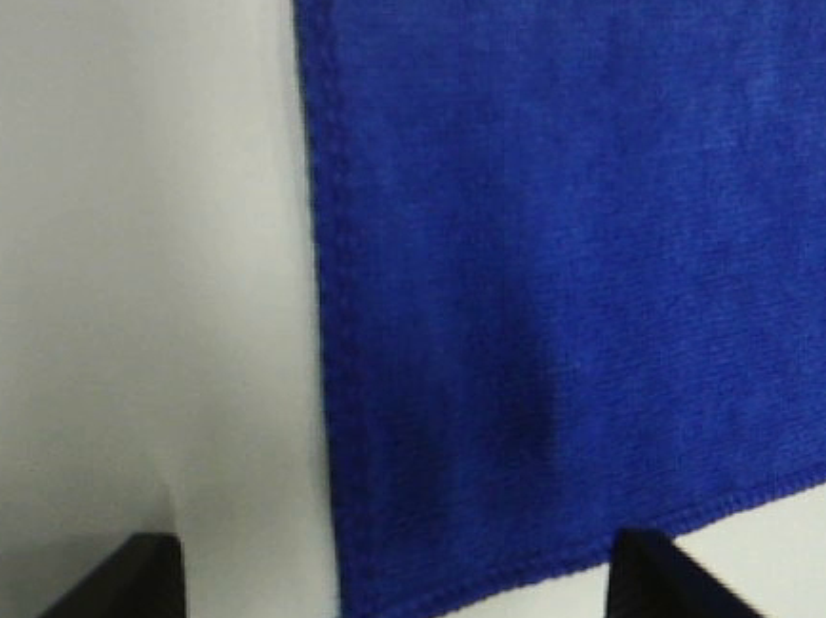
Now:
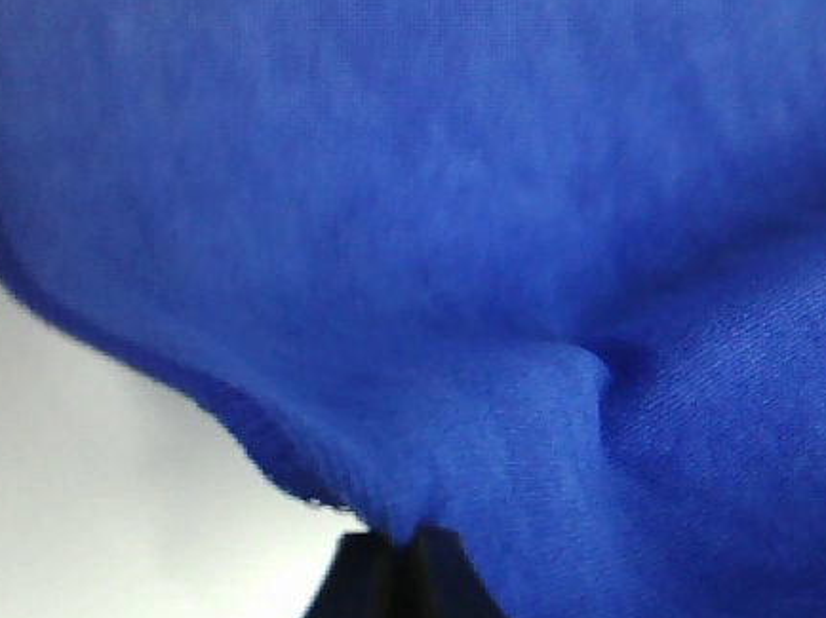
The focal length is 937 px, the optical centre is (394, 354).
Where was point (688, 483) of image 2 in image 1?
out of view
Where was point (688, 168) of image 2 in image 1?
out of view
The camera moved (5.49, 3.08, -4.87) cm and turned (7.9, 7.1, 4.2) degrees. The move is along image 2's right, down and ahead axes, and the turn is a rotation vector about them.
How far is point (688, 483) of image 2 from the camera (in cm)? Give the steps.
In image 1: out of view, so can't triangulate
Depth ≈ 25.6 cm
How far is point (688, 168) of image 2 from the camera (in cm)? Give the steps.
In image 1: out of view, so can't triangulate
Depth ≈ 28.7 cm
